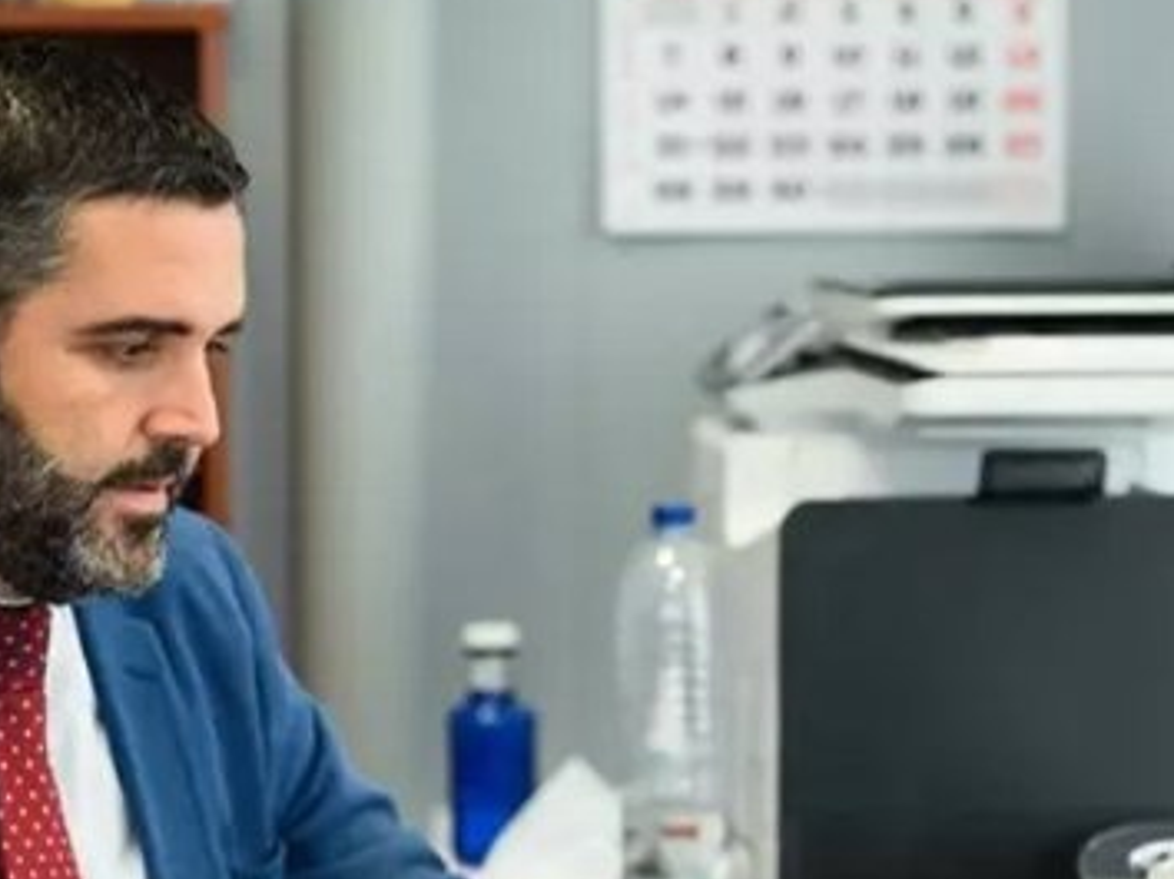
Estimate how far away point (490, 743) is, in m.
3.113
